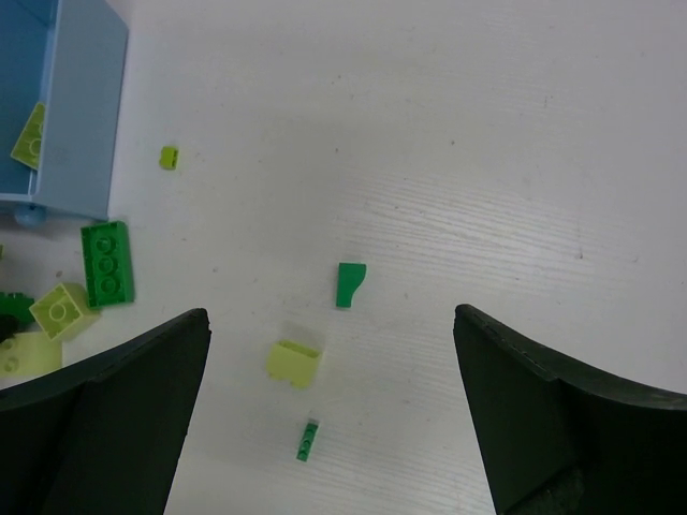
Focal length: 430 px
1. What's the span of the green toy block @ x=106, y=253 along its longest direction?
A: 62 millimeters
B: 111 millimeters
A
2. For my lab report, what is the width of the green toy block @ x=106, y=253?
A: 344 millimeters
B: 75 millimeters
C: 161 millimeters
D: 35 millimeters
D
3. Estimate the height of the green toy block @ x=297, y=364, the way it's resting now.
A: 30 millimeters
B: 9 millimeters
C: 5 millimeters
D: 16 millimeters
A
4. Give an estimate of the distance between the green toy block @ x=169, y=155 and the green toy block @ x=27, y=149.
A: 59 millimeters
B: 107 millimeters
B
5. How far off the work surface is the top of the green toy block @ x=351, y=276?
15 millimeters
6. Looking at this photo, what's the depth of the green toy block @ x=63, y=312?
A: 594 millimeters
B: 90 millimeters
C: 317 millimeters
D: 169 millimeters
C
